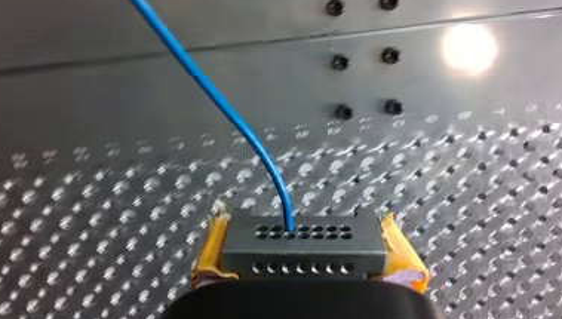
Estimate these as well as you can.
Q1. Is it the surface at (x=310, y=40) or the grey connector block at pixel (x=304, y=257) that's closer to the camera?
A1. grey connector block at pixel (x=304, y=257)

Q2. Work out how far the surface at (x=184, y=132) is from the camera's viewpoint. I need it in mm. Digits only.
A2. 280

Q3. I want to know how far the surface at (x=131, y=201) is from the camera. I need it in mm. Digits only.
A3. 293

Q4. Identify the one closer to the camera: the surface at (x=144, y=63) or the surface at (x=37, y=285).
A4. surface at (x=144, y=63)

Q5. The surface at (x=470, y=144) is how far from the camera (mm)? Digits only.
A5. 277

